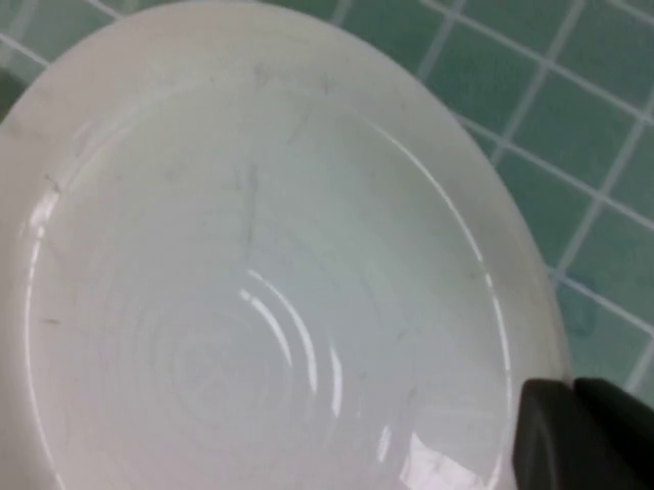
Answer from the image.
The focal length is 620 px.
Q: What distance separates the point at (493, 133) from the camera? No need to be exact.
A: 31 centimeters
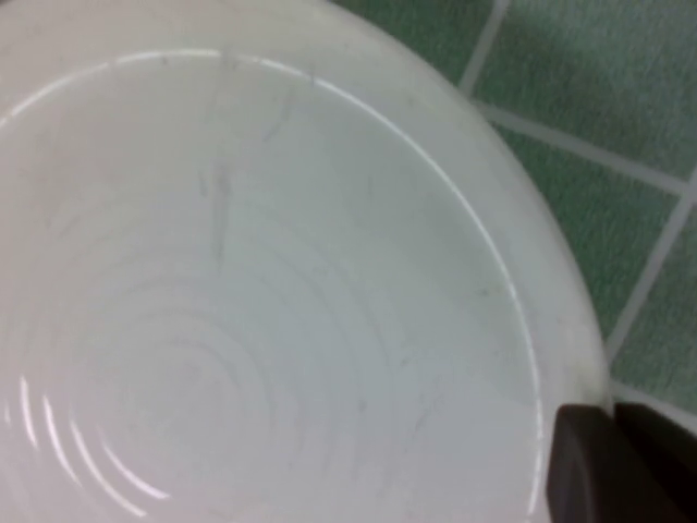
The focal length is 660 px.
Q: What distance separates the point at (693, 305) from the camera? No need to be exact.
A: 14 centimeters
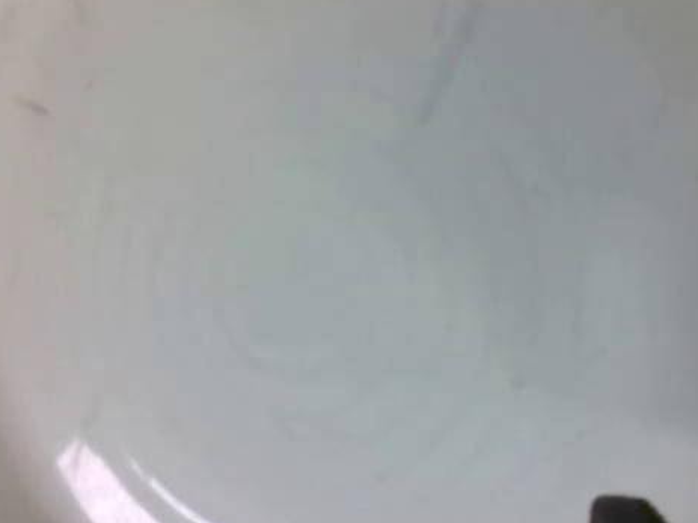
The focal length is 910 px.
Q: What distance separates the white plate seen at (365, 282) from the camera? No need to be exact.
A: 18 centimeters
